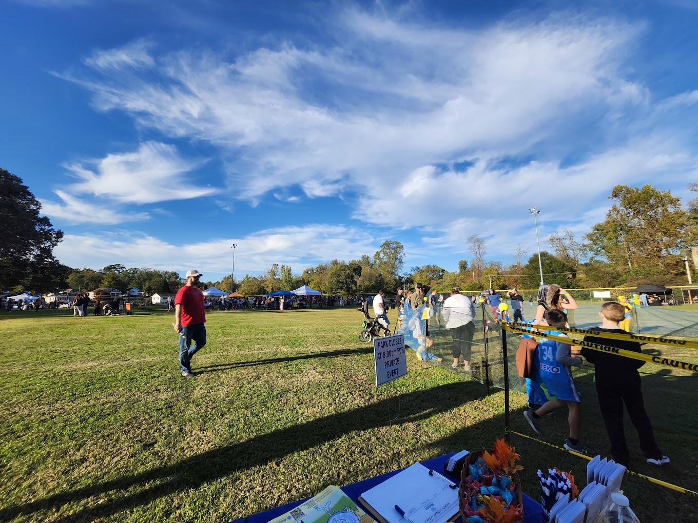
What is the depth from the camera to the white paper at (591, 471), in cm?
144.0
